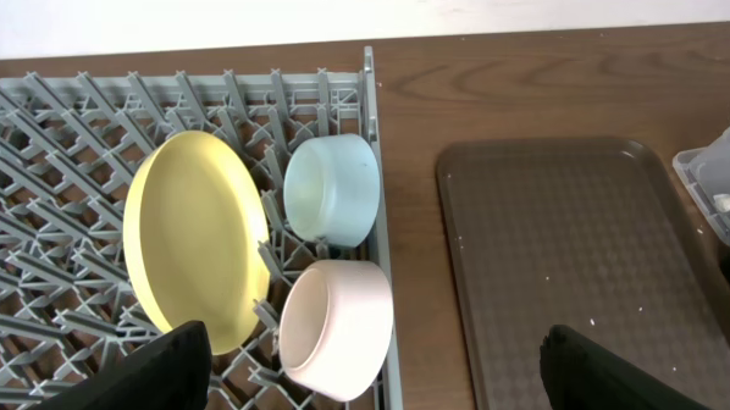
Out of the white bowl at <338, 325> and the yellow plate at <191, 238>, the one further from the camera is the yellow plate.
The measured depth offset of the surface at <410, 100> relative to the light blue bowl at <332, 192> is 20.4 centimeters.
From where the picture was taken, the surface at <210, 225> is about 36.7 centimeters away.
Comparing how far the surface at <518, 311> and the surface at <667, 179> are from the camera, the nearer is the surface at <518, 311>.
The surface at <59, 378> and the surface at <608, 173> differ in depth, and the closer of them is the surface at <59, 378>.
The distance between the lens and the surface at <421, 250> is 45.4 centimeters.
